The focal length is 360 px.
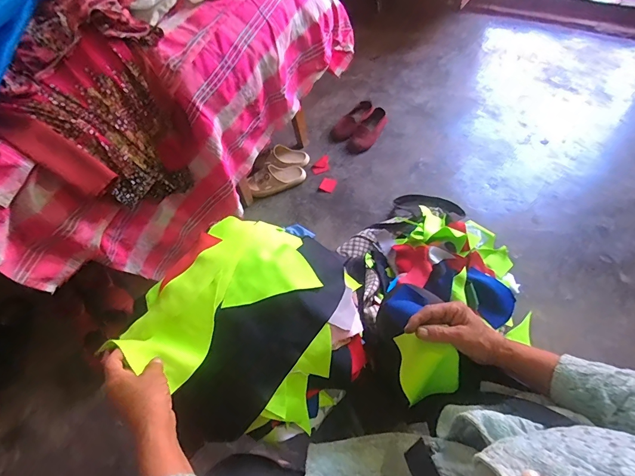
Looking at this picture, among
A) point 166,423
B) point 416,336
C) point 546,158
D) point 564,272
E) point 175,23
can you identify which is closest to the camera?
point 166,423

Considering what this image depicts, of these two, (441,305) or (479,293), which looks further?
(479,293)

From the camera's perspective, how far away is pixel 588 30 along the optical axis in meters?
1.745

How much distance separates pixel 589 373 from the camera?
0.412m

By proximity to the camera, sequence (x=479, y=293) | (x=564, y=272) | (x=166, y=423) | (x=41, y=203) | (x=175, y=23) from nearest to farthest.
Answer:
(x=166, y=423), (x=41, y=203), (x=175, y=23), (x=479, y=293), (x=564, y=272)

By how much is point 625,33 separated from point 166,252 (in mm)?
2161

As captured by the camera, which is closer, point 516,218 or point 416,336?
point 416,336

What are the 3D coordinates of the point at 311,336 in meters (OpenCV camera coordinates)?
(-0.009, 0.141, 0.518)

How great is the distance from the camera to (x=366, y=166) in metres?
1.407

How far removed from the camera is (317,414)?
533 mm

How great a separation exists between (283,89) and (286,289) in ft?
2.130

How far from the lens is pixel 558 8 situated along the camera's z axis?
1.796 meters

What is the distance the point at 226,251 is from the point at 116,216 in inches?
15.87

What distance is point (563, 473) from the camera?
0.254m

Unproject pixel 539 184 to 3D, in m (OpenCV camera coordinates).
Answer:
(0.760, -0.182, 1.245)

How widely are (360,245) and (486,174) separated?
56.5 centimetres

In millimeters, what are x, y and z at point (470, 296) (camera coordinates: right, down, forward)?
(393, 149, 932)

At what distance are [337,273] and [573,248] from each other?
0.872 meters

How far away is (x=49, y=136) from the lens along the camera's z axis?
66.9 cm

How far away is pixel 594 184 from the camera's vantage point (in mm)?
1204

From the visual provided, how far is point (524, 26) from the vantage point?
1.874m

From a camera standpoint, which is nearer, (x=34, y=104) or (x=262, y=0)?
(x=34, y=104)

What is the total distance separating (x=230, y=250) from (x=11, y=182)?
16.51 inches
